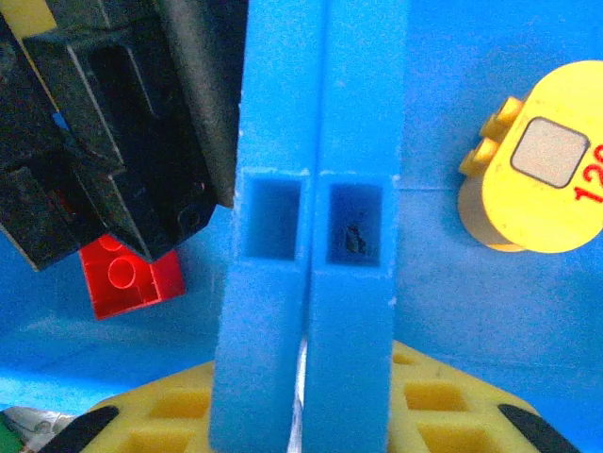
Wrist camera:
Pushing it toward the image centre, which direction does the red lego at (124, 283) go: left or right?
right
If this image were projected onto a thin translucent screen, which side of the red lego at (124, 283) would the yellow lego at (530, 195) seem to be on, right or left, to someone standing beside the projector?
right
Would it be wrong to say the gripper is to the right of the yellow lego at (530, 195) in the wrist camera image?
yes
